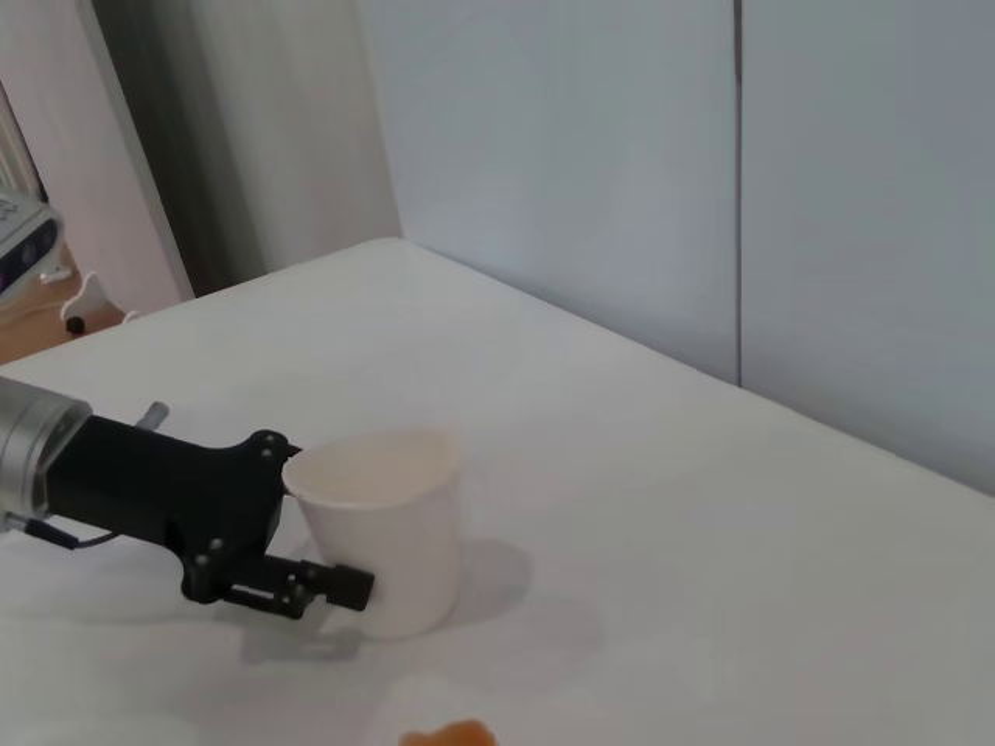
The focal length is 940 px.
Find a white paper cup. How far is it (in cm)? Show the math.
Pixel: (378, 532)
Edge pixels: (363, 437), (412, 634)
Span in the image = √((412 − 363)² + (634 − 437)²) = 203 px
True span ≈ 9.3 cm
Depth = focal length × true span ÷ span in the image = 940 × 9.3 ÷ 203 = 43.1 cm
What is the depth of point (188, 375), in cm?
70.7
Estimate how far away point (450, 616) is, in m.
0.445
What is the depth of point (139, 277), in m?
1.977
